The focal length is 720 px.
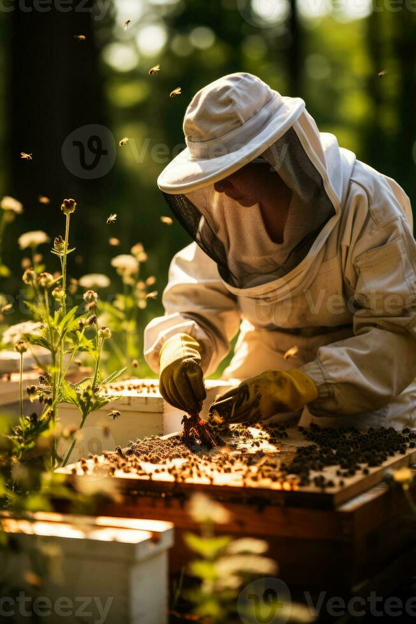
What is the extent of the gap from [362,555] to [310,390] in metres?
0.82

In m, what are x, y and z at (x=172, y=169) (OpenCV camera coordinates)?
(-0.13, -0.53, 2.66)

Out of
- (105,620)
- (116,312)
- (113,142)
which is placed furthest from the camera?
(113,142)

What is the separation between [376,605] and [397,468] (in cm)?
41

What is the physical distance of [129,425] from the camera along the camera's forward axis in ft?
10.2

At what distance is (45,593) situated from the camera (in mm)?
1757

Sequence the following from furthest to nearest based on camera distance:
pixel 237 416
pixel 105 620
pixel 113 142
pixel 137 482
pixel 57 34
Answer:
pixel 113 142, pixel 57 34, pixel 237 416, pixel 137 482, pixel 105 620

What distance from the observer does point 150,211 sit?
45.1ft

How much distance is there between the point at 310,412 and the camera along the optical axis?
2.74 meters

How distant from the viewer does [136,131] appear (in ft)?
58.2

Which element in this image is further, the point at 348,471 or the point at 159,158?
the point at 159,158

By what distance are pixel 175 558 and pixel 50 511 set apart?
1.29 ft

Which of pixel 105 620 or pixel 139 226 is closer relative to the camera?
pixel 105 620

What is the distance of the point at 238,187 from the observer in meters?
2.75

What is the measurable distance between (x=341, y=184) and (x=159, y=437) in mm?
1207

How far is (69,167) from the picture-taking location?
7934mm

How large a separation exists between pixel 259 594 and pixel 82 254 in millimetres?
7541

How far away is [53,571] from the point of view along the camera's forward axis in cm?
170

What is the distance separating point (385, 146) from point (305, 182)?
13.3 metres

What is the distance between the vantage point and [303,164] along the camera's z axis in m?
2.70

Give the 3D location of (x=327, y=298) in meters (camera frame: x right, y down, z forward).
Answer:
(0.49, -0.05, 2.95)

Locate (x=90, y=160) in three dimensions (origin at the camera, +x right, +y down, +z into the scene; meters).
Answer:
(-1.55, -1.99, 9.47)

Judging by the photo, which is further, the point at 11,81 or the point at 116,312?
the point at 11,81
